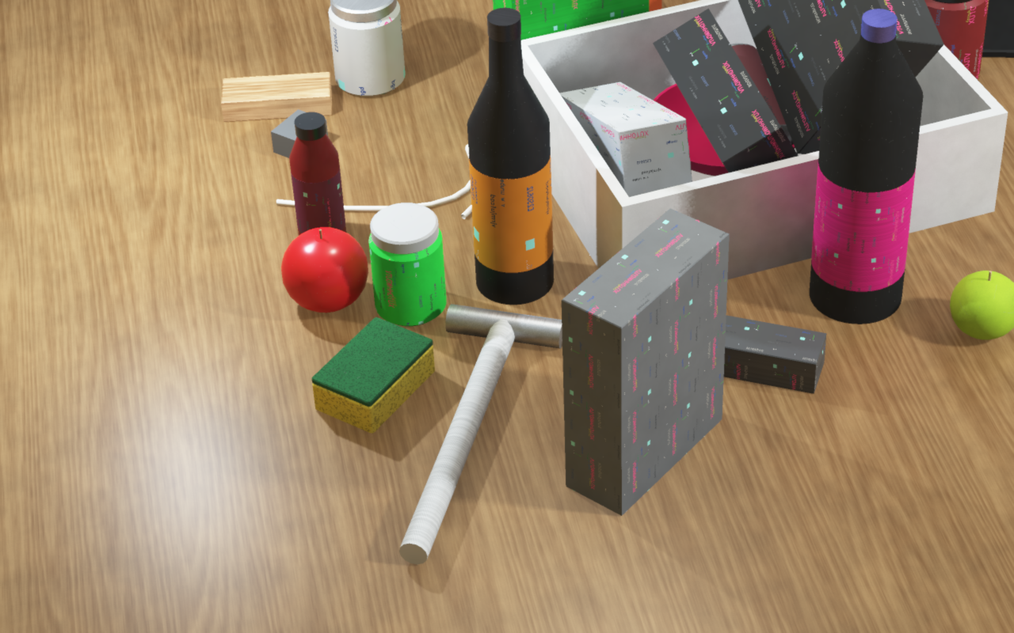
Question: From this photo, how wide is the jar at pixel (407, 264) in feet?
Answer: 0.2

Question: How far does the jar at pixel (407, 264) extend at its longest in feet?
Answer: 0.4

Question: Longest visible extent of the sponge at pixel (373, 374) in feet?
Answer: 0.4

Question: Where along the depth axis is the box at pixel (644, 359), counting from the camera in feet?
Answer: 5.9

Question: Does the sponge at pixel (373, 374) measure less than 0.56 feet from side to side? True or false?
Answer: True.

